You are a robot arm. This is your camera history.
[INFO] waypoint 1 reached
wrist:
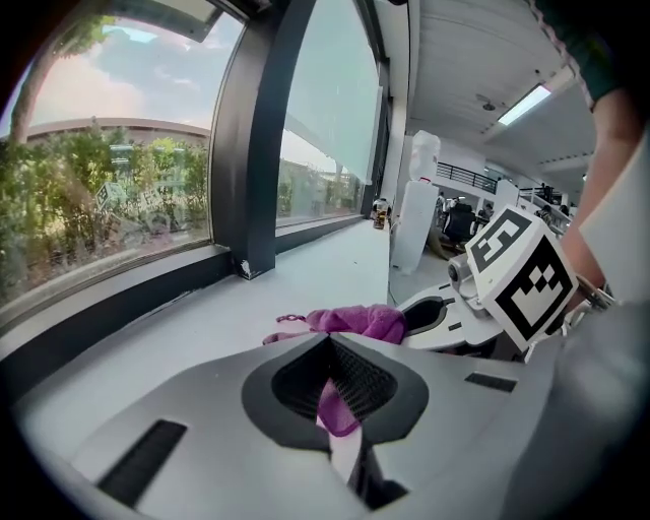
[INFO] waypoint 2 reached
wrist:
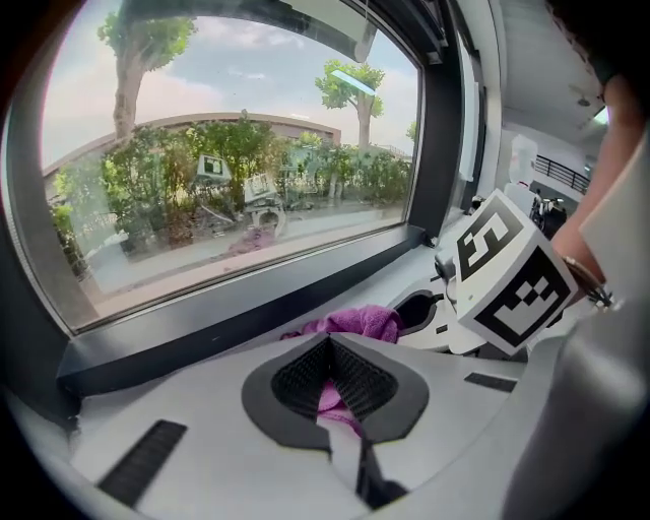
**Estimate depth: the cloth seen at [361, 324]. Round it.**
around 15 cm

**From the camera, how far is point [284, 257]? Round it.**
around 27 cm

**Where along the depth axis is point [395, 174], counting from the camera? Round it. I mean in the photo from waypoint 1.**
around 221 cm

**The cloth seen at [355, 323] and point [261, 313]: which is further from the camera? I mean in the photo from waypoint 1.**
point [261, 313]

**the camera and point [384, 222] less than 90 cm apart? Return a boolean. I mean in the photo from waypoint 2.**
true

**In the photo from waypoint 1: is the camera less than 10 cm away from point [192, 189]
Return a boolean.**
false

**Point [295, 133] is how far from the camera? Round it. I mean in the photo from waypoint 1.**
around 43 cm

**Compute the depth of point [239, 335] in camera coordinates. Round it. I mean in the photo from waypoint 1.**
around 16 cm

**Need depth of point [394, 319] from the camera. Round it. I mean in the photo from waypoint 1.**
around 14 cm

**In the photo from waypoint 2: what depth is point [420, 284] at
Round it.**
around 17 cm

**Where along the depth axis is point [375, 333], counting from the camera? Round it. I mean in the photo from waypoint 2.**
around 14 cm

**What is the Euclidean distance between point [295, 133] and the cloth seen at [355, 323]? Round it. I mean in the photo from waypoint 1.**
around 58 cm

